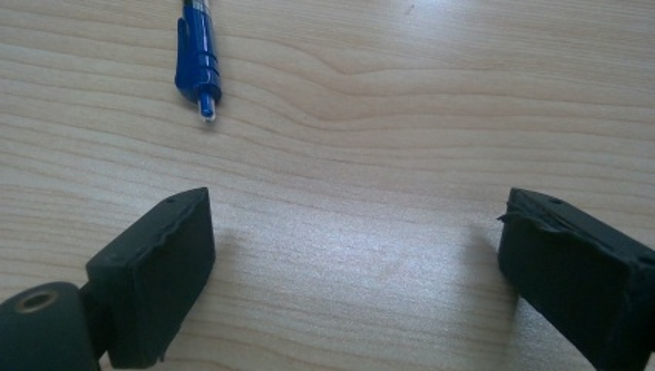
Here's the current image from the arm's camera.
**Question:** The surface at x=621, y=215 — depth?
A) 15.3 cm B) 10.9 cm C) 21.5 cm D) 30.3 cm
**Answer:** B) 10.9 cm

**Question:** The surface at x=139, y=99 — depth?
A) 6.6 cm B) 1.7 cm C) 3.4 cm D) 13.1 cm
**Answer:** D) 13.1 cm

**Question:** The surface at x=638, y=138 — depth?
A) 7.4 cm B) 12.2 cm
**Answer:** B) 12.2 cm

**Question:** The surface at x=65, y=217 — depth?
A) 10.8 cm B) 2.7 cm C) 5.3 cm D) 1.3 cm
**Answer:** A) 10.8 cm

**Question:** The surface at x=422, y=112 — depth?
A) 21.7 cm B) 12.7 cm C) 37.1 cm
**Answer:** B) 12.7 cm

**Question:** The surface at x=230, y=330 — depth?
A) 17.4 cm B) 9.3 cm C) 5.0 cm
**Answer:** B) 9.3 cm

